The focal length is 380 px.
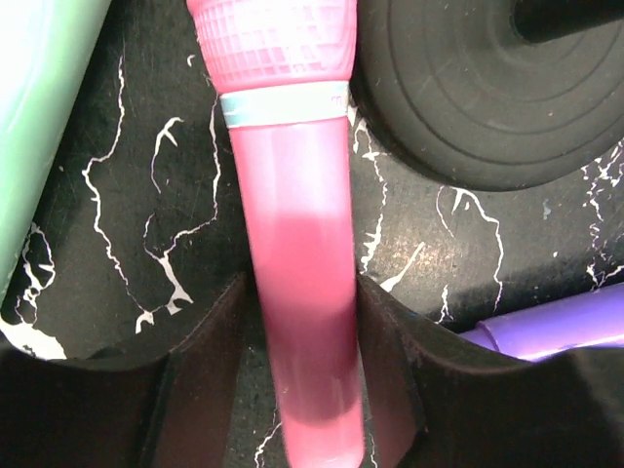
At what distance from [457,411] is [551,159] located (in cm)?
10.8

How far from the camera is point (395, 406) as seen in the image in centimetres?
7.4

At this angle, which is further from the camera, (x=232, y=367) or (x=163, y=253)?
(x=163, y=253)

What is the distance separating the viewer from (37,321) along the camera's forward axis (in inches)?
5.98

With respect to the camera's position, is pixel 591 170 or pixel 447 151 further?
pixel 591 170

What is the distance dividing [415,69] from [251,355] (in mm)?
124

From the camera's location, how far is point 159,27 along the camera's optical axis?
0.12 meters

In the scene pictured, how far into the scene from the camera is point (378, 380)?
89 millimetres

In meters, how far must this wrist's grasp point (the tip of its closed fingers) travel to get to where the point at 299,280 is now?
0.04

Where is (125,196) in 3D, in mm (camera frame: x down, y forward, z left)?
(-15, 139, 66)

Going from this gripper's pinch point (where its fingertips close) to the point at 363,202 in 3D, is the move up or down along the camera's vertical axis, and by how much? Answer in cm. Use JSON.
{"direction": "up", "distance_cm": 3.1}

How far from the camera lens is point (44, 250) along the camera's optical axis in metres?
0.14

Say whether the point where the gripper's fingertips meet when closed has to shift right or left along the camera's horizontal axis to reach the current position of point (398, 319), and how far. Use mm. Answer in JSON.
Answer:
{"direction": "right", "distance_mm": 26}

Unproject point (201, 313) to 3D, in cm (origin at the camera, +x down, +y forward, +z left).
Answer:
(2.0, 10.1, 2.7)

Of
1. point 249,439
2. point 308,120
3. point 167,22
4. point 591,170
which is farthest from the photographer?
point 249,439

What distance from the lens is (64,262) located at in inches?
5.73

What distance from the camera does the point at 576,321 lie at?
0.14 meters

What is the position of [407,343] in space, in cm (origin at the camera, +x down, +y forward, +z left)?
(2.3, 8.2, -2.2)

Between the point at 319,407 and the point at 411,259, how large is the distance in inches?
2.57

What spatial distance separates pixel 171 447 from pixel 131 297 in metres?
0.10

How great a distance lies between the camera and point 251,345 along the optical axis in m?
0.16

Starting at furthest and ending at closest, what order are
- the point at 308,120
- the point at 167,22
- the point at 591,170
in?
the point at 591,170 → the point at 167,22 → the point at 308,120

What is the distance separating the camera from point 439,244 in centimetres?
15.0

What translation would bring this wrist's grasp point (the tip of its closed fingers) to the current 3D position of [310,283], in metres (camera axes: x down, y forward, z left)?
(-0.004, -0.034, -0.004)

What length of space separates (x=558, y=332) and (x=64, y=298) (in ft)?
0.61

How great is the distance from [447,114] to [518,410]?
103 millimetres

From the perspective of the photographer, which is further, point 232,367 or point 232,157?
point 232,157
